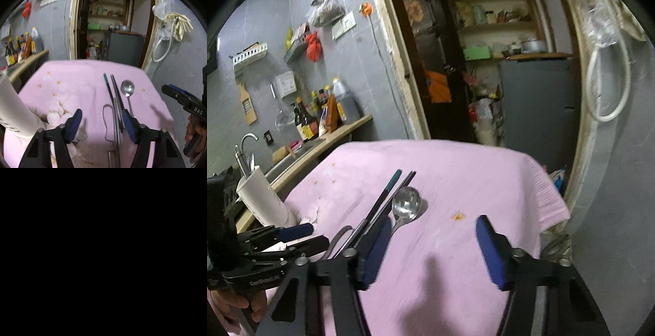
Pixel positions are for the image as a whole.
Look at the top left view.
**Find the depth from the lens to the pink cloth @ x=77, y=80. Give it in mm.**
225 mm

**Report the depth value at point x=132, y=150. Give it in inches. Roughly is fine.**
4 in

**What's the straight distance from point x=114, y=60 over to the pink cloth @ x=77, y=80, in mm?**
884 mm

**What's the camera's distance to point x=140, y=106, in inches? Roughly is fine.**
7 in

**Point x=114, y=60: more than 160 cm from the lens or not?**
no

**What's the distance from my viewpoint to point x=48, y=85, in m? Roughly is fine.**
0.20 m

